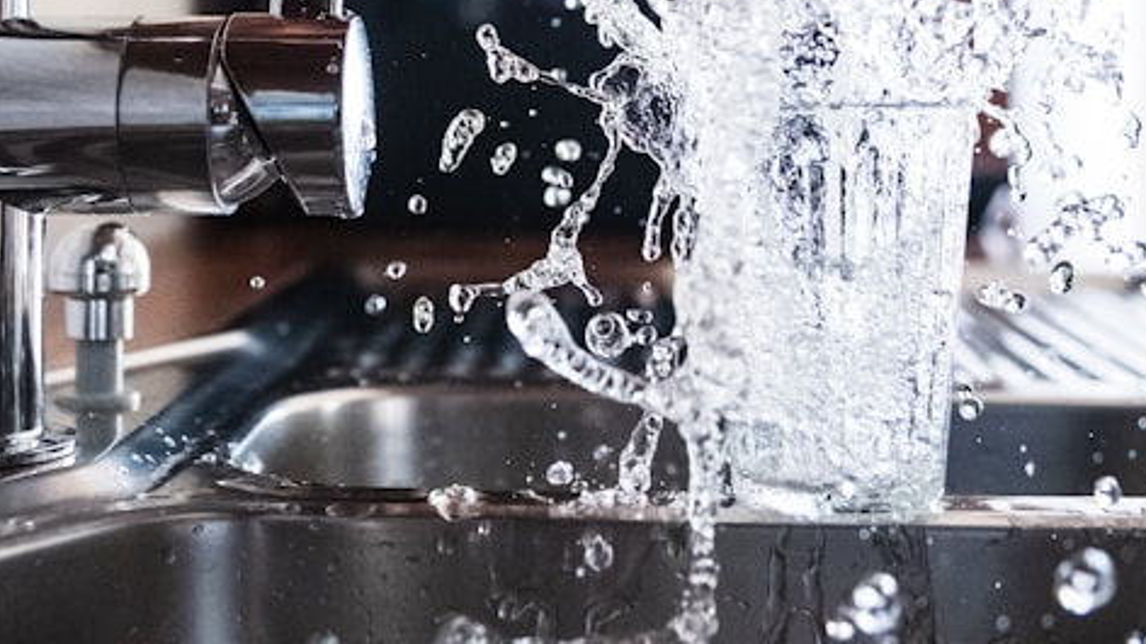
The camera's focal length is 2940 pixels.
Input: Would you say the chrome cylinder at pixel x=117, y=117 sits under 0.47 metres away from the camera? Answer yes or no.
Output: no
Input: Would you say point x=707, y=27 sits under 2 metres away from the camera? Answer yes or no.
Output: yes
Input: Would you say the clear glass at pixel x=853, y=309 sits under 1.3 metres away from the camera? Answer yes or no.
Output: yes
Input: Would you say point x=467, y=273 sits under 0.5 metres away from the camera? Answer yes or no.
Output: no
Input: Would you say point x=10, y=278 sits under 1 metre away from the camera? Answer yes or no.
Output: yes
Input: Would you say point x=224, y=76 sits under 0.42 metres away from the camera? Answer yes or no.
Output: no
